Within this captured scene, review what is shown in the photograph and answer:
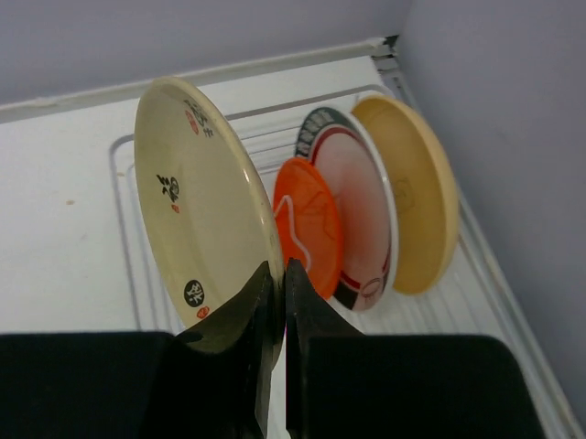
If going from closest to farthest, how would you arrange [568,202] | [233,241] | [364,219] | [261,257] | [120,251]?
[261,257], [233,241], [364,219], [568,202], [120,251]

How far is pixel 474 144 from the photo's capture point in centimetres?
48.1

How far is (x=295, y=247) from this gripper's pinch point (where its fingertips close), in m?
0.228

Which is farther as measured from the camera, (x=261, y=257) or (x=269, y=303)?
(x=261, y=257)

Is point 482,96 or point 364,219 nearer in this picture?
point 364,219

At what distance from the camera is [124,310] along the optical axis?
0.407 metres

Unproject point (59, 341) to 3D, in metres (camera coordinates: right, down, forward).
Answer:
(-0.022, 0.011, 0.034)

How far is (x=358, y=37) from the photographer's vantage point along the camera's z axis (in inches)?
23.25

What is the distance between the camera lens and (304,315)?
88mm

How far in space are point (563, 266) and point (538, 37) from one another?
0.245m

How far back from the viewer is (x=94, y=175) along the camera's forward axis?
468mm

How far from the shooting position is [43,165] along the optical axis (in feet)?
1.535

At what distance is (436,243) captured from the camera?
0.283 metres

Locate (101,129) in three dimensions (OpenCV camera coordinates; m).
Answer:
(-0.268, -0.128, 0.496)

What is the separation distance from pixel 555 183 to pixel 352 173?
0.234 m

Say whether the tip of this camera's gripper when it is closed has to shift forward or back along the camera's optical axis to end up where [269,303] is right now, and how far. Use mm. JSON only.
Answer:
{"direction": "back", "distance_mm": 32}

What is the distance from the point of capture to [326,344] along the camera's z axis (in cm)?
3.6

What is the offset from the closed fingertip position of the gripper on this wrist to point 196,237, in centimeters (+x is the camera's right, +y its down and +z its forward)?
(-5.5, -1.0, 7.2)

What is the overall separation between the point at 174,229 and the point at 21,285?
303mm

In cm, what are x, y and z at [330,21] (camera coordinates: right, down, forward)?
(5.5, -30.3, 54.2)

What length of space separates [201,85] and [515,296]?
1.732 ft

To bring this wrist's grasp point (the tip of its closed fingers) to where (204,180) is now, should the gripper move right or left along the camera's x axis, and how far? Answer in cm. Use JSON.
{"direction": "left", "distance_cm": 4.3}

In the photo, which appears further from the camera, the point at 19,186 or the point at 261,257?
the point at 19,186

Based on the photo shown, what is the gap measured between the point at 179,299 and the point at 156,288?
207mm

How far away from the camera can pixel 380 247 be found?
1.000 feet

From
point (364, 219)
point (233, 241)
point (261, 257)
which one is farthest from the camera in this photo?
point (364, 219)

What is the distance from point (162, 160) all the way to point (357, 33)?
0.488m
